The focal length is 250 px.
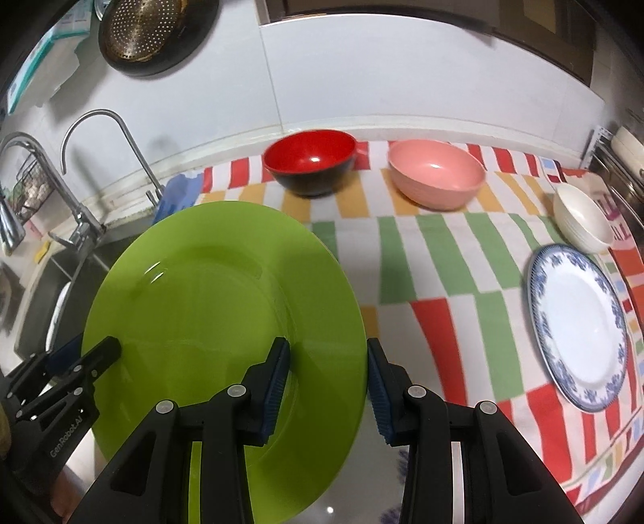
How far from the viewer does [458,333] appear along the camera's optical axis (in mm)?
184

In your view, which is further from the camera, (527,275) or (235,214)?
(527,275)

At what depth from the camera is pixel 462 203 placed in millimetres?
236

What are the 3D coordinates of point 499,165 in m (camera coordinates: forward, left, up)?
(0.309, -0.290, 0.188)

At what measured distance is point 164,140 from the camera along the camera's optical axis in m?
0.32

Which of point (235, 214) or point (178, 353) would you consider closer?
point (178, 353)

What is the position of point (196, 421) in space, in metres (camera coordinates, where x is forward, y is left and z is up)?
(0.062, 0.042, -0.046)

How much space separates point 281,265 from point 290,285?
0.01 m

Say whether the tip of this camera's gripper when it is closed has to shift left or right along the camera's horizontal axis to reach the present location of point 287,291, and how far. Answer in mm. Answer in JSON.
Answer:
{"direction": "left", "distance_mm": 20}

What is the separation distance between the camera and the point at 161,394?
11.4cm

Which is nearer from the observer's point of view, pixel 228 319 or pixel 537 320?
pixel 228 319

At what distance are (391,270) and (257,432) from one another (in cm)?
19.1

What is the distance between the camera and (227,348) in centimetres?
12.5

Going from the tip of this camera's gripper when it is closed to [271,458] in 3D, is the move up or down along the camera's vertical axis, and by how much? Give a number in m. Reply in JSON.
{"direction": "down", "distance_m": 0.042}

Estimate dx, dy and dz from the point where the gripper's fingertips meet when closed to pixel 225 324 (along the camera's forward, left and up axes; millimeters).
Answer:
(1, 58, 10)

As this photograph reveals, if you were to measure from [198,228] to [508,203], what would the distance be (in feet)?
1.20

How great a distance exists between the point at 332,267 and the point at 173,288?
0.11 m

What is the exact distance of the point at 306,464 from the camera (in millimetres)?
80

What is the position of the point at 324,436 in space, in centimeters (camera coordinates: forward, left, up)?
(8.6, 0.1, -6.4)

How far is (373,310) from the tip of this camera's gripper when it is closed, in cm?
8.7

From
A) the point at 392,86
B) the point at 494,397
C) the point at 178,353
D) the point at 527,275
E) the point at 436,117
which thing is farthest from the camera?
the point at 436,117

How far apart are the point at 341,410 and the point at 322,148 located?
0.31 metres

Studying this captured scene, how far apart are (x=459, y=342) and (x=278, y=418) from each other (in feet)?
0.52

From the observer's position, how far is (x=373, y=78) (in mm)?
269

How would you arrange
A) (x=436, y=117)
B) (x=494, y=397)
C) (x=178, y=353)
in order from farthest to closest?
1. (x=436, y=117)
2. (x=494, y=397)
3. (x=178, y=353)

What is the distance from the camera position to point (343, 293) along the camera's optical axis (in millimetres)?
115

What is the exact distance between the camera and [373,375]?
0.09 m
